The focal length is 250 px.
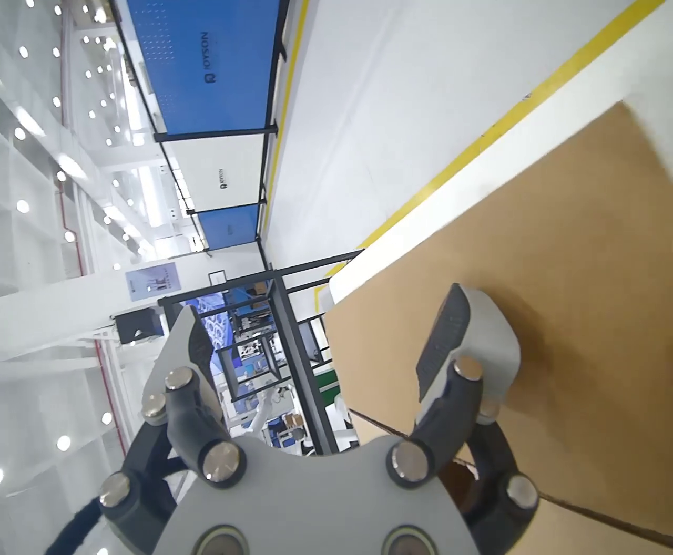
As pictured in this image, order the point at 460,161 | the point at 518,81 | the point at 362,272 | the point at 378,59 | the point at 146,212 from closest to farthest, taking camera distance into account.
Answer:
the point at 362,272
the point at 518,81
the point at 460,161
the point at 378,59
the point at 146,212

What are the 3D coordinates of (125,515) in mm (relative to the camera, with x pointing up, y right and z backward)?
(-56, -49, -57)

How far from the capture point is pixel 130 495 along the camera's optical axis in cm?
6.0

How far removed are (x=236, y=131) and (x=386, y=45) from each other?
5.699 ft

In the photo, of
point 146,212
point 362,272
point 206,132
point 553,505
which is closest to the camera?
point 553,505

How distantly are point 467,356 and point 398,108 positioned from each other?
143.0 centimetres

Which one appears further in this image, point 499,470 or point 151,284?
point 151,284

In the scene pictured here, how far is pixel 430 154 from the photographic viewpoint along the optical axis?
1074mm

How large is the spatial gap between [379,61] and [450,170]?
0.72 m

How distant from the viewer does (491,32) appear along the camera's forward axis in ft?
2.37

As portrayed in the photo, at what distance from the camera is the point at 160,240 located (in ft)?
15.70

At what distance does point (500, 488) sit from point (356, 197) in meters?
1.79

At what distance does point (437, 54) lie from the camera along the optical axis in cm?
91.6

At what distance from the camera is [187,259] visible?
3798mm

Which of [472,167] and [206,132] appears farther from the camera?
[206,132]

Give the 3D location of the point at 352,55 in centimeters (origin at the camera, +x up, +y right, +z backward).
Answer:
(130.1, 13.5, -136.3)

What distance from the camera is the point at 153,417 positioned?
7.5 cm

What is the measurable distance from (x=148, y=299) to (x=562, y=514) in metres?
4.09

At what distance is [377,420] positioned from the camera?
0.24 meters

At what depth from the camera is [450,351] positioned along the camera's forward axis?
0.08m

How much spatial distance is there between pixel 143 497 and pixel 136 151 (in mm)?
5735

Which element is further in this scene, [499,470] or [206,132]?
[206,132]

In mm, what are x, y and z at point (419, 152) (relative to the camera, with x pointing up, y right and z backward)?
(590, 414, -1128)
